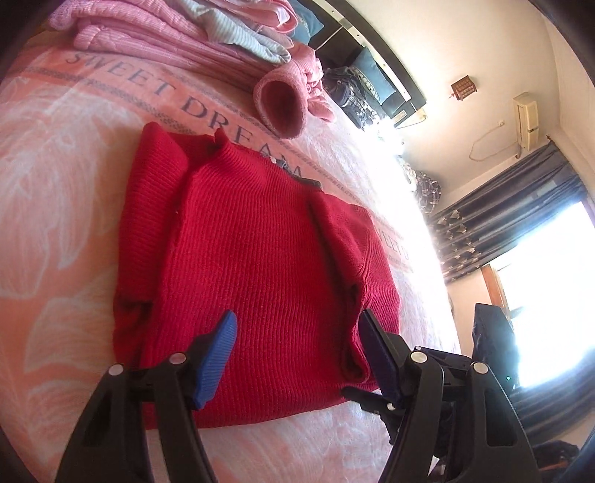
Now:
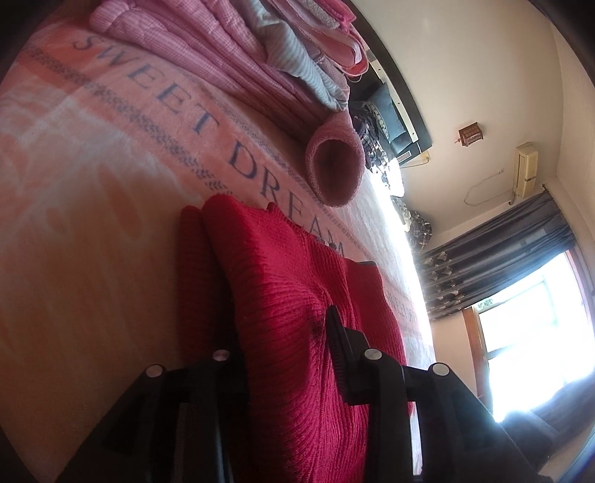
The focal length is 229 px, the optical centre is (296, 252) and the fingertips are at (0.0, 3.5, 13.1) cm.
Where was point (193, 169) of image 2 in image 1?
[152, 113]
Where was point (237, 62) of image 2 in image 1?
[187, 45]
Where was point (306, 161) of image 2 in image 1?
[255, 104]
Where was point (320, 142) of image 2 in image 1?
[261, 86]
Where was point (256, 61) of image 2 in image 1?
[201, 41]
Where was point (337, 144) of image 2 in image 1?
[276, 84]
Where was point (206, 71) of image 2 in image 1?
[165, 57]
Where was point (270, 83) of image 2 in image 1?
[218, 54]
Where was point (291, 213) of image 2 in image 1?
[238, 139]
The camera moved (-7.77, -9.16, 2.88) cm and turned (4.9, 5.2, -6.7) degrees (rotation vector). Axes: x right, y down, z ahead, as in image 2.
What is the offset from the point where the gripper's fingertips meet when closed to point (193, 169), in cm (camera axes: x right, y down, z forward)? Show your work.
Same point in image 1: (152, 113)
Lens distortion: too large to triangulate
Depth by eye ≈ 14.0 cm
Right of the camera ≈ -7.2 cm
Down from the camera ≈ -5.8 cm
Offset = (right, down, depth) - fingertips = (-7.2, -5.8, 14.0) - (0.0, 3.5, 13.1) = (-7.2, -9.3, 0.9) cm
Between the fingers? no
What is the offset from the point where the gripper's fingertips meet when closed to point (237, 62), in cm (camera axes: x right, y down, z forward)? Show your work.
Same point in image 1: (187, 45)
Lens distortion: too large to triangulate
Depth by eye ≈ 17.9 cm
Right of the camera ≈ -6.5 cm
Down from the camera ≈ -21.0 cm
Offset = (right, down, depth) - fingertips = (-6.5, -21.0, 17.9) - (0.0, 3.5, 13.1) = (-6.5, -24.5, 4.8) cm
Between the fingers? no
